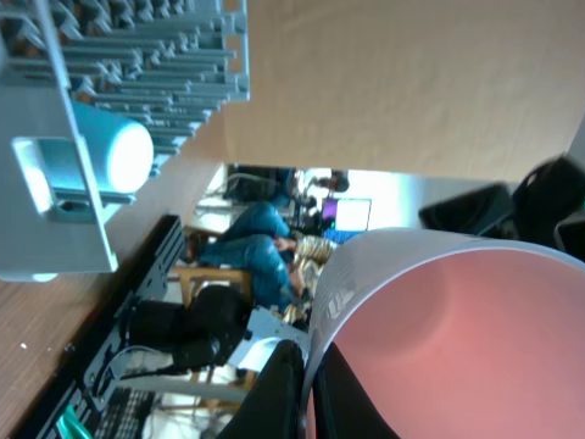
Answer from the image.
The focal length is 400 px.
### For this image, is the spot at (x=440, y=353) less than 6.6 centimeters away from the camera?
no

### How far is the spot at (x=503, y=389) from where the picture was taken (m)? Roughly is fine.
That's 0.12 meters.

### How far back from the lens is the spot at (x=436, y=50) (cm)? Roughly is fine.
Close to 78 centimeters.

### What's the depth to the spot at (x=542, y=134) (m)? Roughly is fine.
Looks like 0.84 meters.

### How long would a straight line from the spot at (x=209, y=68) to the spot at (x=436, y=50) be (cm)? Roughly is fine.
Around 49 centimeters, point to point.

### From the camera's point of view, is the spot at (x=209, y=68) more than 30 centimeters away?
yes

